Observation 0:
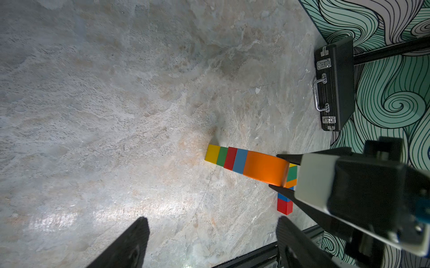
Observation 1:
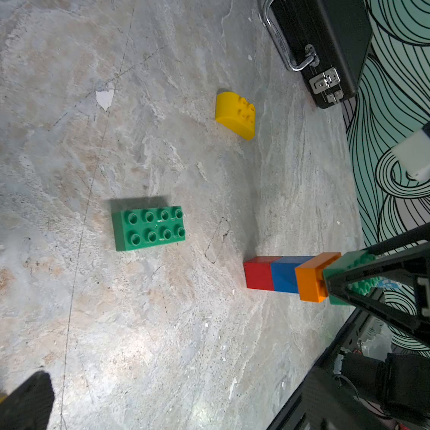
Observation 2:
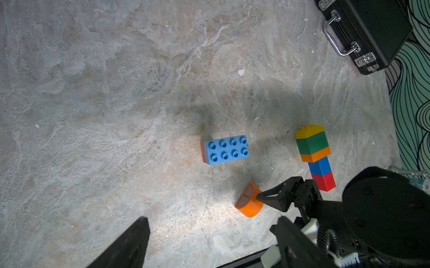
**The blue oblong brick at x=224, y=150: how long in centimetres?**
It's 6.6 cm long.

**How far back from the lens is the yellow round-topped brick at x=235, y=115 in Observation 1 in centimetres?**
Around 30.9 cm.

